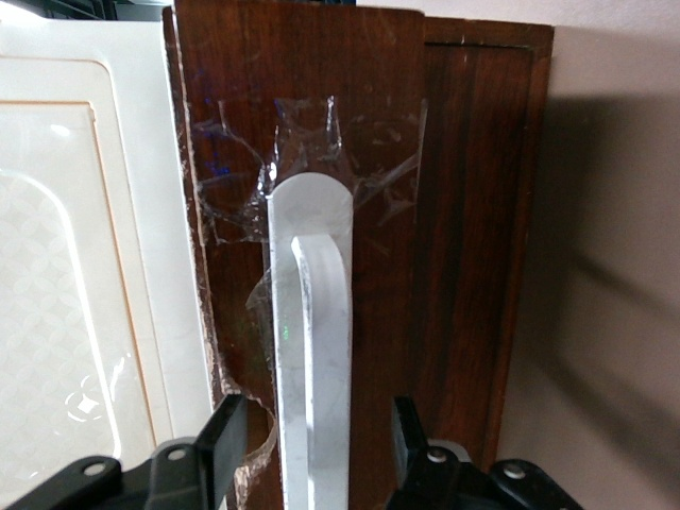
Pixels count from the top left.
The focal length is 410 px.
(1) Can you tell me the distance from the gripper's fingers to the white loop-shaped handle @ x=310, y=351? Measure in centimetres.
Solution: 4.0 cm.
